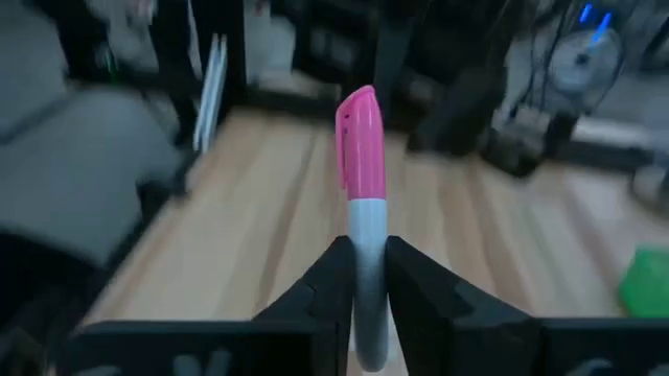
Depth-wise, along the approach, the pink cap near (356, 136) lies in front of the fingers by 1.0 centimeters.
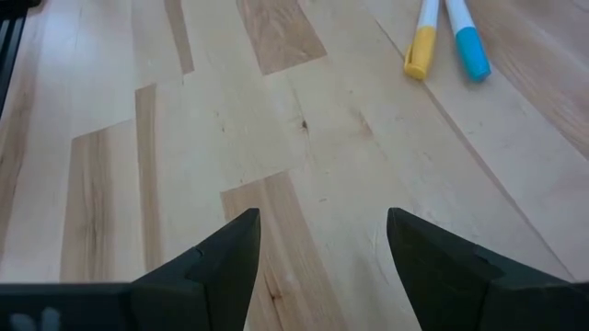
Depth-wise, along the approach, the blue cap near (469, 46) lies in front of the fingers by 9.5 centimeters.
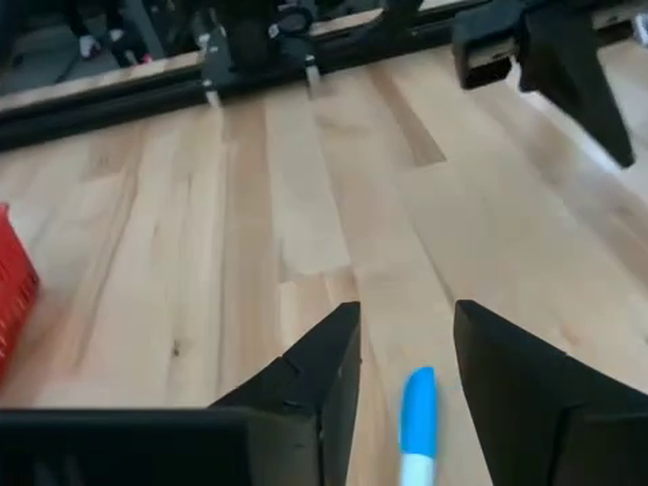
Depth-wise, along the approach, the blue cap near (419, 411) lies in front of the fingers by 4.7 centimeters.
